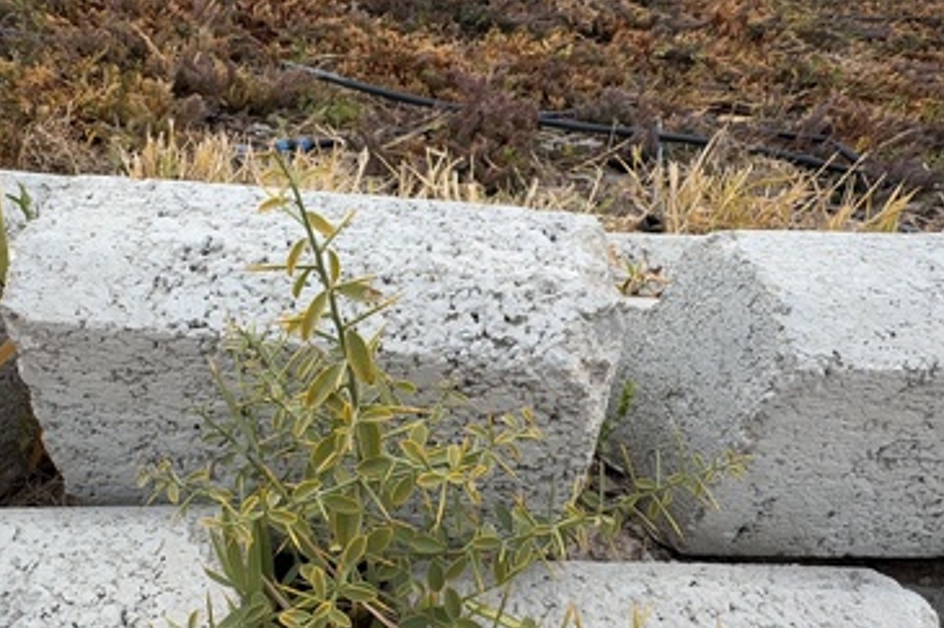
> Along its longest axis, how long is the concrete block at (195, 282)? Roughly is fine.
Approx. 37cm
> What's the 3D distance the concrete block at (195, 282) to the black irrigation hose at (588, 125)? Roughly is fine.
Approx. 106cm
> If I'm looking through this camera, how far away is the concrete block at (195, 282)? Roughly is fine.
Approx. 69cm
